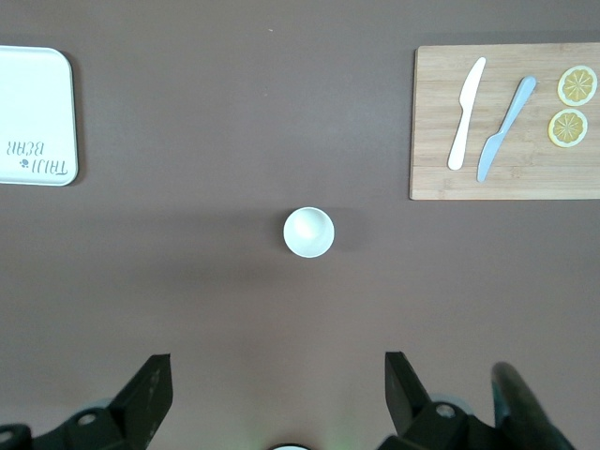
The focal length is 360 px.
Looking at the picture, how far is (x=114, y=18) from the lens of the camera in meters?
0.572

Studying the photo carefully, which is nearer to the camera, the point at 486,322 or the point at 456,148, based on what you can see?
the point at 456,148

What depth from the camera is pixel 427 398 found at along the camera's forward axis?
0.113m

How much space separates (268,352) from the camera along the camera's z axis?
0.666 meters

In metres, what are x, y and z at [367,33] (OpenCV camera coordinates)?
(0.102, -0.304, 0.566)

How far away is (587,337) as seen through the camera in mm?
642

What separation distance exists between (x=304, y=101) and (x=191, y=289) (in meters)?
0.378

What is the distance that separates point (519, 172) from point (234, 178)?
1.535ft

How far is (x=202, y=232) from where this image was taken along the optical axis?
63.0cm

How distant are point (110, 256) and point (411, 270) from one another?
53.2cm

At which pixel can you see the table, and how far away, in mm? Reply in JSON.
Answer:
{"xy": [277, 388], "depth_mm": 678}

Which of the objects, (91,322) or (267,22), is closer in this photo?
(267,22)

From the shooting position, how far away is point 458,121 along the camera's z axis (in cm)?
57.3

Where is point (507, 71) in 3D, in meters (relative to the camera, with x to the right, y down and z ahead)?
(0.319, -0.241, 0.558)

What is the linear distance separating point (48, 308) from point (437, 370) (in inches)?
28.59

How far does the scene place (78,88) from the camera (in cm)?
59.3

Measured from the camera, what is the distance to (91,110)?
59.9cm
